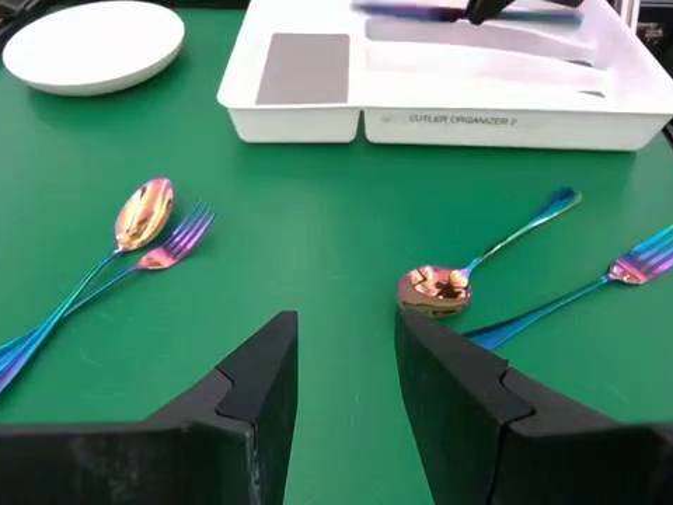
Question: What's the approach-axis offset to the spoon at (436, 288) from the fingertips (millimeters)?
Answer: 180 millimeters in the pointing direction.

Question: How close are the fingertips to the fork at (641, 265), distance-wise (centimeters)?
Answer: Distance is 32.7 centimeters.

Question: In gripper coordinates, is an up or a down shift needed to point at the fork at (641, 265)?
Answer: It's down.

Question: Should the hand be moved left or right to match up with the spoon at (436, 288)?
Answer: Easy: right.

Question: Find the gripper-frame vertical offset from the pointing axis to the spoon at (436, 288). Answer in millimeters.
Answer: Go 66 millimeters down.

